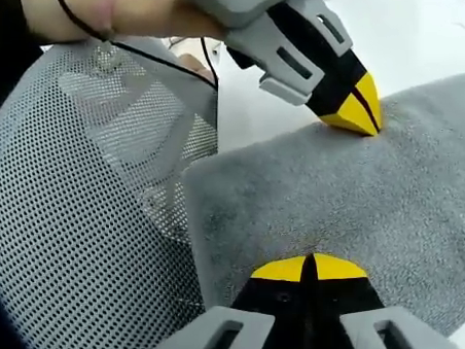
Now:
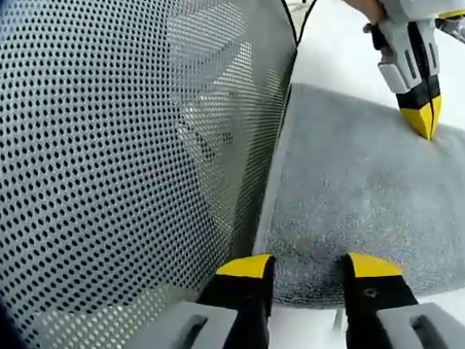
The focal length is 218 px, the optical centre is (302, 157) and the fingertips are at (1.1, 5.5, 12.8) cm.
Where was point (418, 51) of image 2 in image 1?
[303, 38]
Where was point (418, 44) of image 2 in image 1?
[300, 29]
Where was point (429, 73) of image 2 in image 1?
[335, 55]
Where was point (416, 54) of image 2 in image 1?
[300, 43]
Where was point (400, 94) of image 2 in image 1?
[306, 104]
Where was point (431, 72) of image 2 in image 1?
[338, 52]
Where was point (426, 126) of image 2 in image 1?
[358, 123]
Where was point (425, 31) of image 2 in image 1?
[307, 4]
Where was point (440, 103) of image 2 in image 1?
[372, 81]
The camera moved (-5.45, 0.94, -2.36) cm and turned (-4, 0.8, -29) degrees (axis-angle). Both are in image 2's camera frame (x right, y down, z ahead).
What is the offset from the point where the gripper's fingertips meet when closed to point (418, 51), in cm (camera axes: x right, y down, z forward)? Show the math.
Same point in image 1: (303, 38)
Lens distortion: too large to triangulate
Depth by eye: about 17.2 cm
Right of the camera: about 11.3 cm
Down from the camera: about -10.3 cm
Offset = (right, down, depth) - fingertips = (11.3, -10.3, 17.2) - (1.1, 5.5, 12.8) = (10.2, -15.8, 4.4) cm
Would the fingertips close on that exact spot? no
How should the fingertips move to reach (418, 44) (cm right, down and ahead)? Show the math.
Same point in image 1: (300, 29)
Lens distortion: too large to triangulate
Depth by eye: about 16.8 cm
Right of the camera: about 11.2 cm
Down from the camera: about -10.9 cm
Offset = (right, down, depth) - fingertips = (11.2, -10.9, 16.8) - (1.1, 5.5, 12.8) = (10.1, -16.4, 4.0) cm
Would the fingertips close on that exact spot? no
